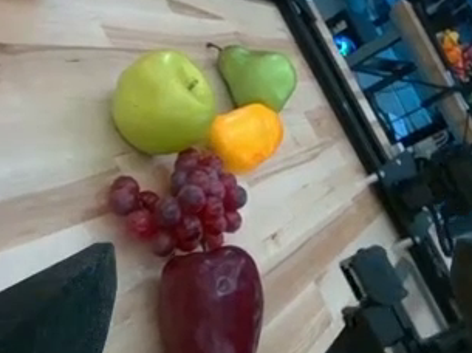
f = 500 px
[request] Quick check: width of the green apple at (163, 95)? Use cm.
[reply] approx. 7.7 cm
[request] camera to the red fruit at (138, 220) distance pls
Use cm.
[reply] approx. 32.7 cm
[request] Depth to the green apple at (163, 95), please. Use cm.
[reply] approx. 35.6 cm
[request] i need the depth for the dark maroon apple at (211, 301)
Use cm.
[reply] approx. 29.8 cm
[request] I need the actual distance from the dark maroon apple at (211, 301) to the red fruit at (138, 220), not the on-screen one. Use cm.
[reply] approx. 7.3 cm
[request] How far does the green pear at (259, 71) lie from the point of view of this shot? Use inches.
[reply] approx. 20.0 in
